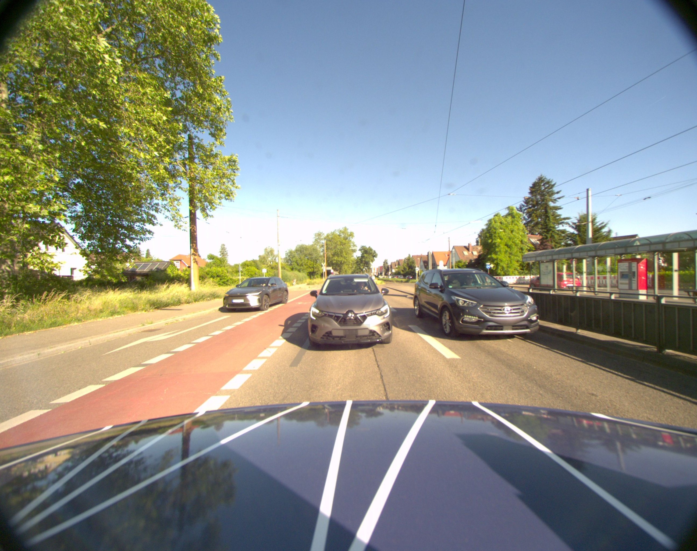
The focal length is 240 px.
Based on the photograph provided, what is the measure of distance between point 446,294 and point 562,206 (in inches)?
3149

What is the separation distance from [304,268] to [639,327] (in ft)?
198

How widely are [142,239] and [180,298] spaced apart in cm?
365

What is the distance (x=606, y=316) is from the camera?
4772mm

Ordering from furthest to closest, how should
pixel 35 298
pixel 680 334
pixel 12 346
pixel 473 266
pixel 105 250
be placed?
pixel 473 266 → pixel 105 250 → pixel 35 298 → pixel 12 346 → pixel 680 334

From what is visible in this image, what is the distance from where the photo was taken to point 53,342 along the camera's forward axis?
649 cm

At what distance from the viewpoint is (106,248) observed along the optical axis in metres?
13.0

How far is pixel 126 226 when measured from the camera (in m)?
12.4

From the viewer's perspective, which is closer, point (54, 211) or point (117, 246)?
point (54, 211)

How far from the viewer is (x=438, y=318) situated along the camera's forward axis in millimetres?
6387

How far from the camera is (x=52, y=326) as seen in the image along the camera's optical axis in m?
7.44

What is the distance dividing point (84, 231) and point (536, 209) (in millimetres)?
85831

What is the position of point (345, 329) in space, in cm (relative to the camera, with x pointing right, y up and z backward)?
(-9, -97, -465)

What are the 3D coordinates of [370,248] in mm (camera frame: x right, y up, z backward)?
(5262, 7594, -63039)

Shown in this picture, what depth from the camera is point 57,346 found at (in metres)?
6.15

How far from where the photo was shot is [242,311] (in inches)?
480

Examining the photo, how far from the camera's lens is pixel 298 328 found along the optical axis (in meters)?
7.88

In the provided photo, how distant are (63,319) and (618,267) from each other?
23998mm

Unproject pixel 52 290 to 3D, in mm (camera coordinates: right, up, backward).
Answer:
(-12428, -498, -10235)

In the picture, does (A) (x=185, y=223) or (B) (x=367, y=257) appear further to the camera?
(B) (x=367, y=257)

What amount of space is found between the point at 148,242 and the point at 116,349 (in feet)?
29.4

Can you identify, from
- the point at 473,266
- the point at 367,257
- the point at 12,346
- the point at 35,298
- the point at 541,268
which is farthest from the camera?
the point at 367,257

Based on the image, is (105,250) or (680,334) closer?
(680,334)
